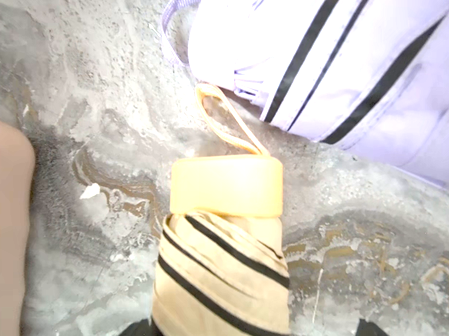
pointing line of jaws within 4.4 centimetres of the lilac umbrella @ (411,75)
No
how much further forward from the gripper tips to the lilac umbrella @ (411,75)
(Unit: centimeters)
3.2 centimetres forward.
